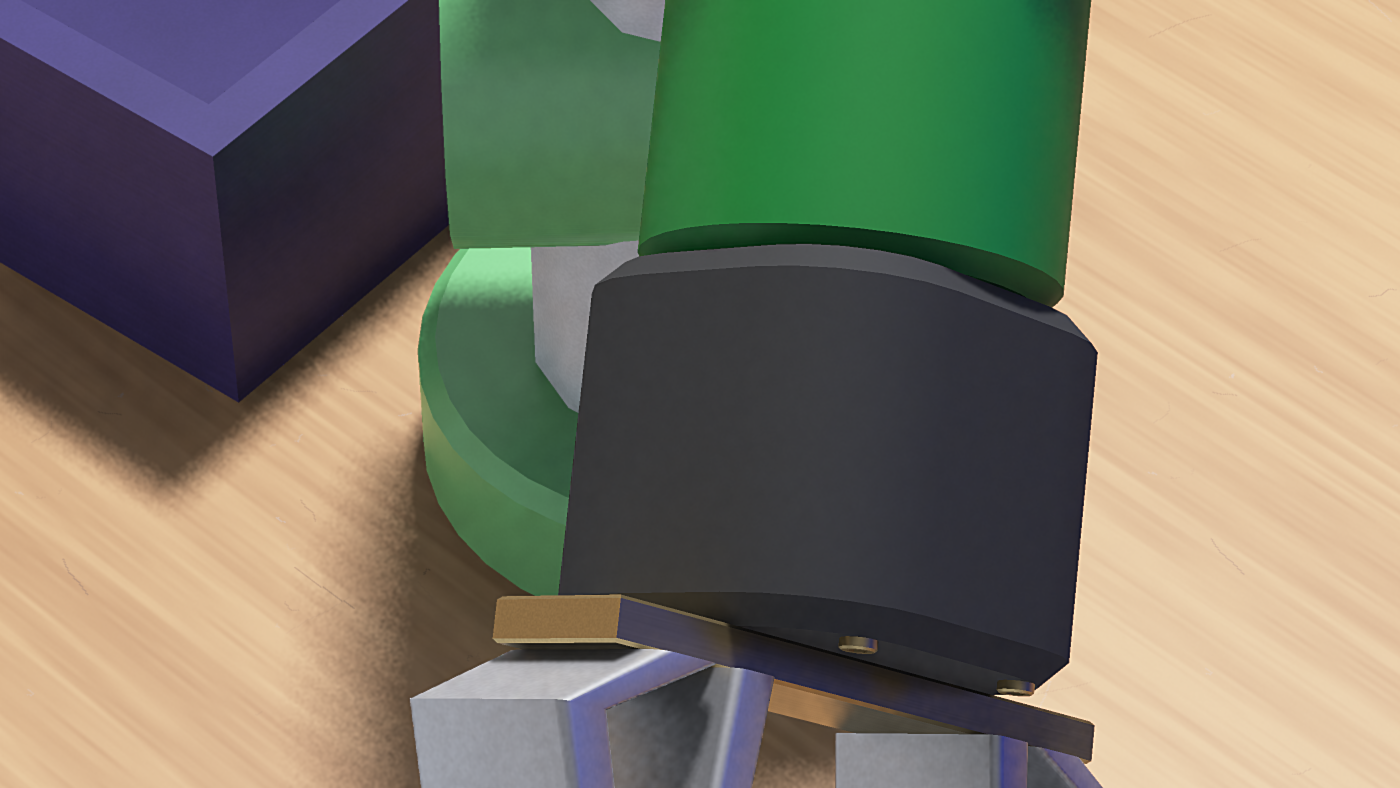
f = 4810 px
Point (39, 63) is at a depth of 1046 mm.
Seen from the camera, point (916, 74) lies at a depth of 624 mm.
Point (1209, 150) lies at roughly 1135 mm from the camera.
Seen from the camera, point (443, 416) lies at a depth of 1030 mm.
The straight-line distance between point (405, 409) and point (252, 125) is 82 mm.
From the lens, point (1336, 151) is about 1134 mm away.
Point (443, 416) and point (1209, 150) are 214 mm apart.
